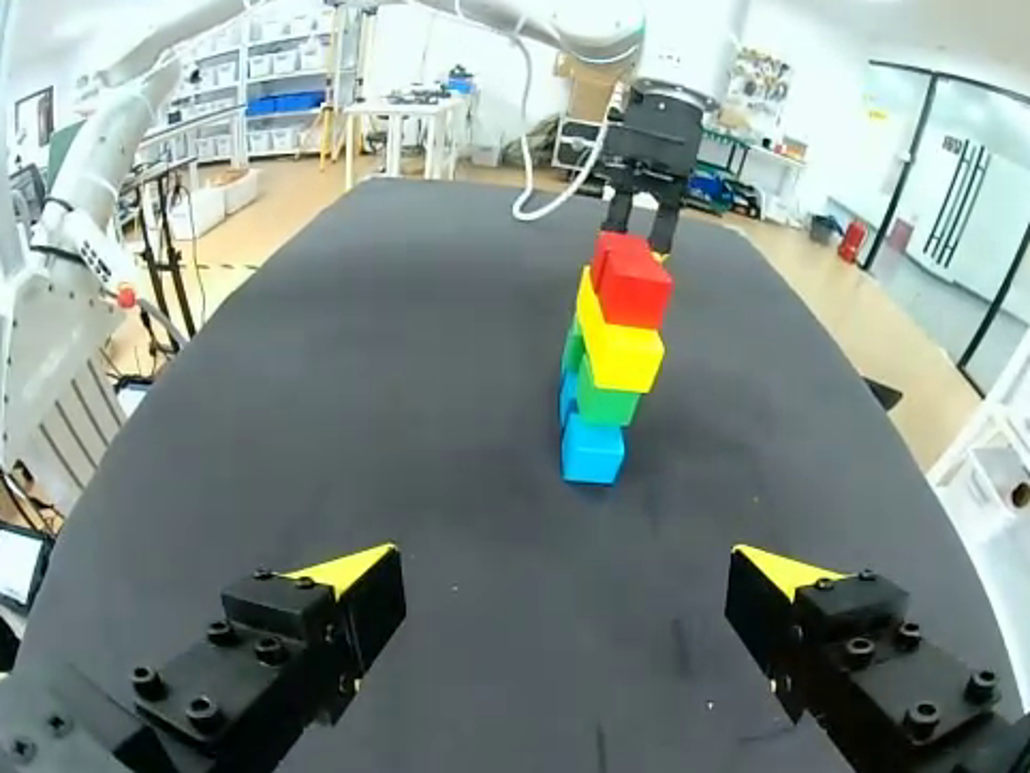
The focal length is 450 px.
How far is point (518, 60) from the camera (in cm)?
322.0
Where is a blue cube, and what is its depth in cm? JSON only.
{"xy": [595, 447], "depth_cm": 25.2}
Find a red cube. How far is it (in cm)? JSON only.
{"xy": [637, 282], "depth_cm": 22.6}
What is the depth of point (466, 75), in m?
2.881
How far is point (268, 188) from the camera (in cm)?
263.1
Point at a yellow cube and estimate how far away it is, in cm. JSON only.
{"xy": [627, 355], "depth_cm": 23.1}
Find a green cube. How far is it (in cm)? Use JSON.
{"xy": [599, 404], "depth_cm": 25.1}
